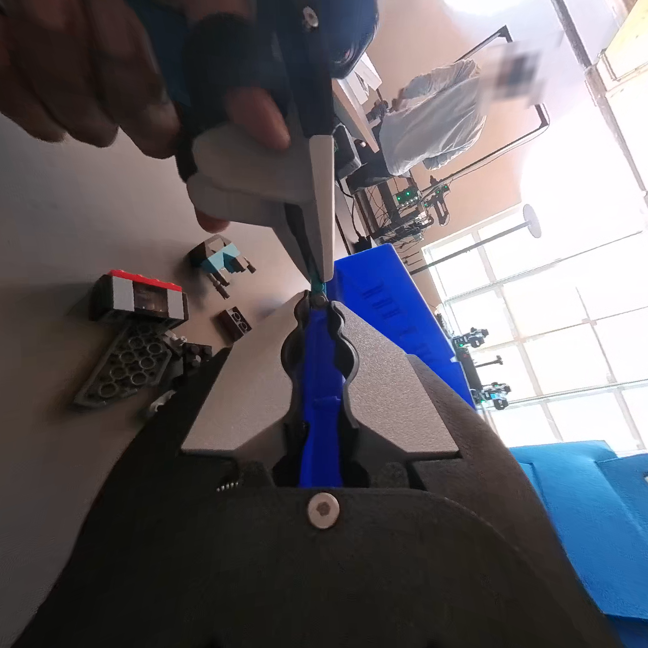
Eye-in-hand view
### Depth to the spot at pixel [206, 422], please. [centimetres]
7cm

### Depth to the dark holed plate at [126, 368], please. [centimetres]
12cm

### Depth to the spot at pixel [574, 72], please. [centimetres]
271cm

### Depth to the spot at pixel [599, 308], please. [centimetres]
303cm

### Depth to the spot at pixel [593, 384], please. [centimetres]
316cm

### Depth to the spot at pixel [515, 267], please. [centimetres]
330cm

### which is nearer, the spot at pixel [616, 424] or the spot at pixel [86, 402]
The spot at pixel [86, 402]

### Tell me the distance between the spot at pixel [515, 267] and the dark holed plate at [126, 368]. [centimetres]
406cm

